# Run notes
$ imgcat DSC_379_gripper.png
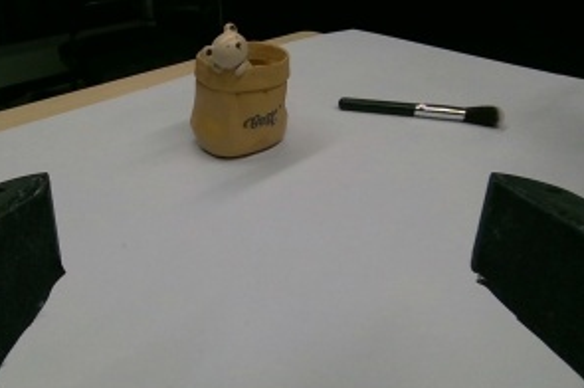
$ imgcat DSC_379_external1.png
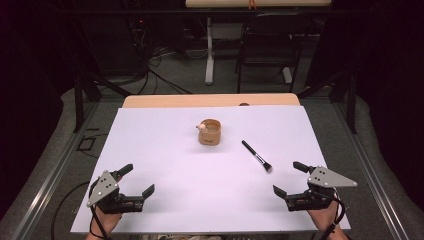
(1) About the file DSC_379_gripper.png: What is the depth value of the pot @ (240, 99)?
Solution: Roughly 33.8 cm.
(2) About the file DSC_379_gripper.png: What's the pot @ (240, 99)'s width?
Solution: Roughly 7.5 cm.
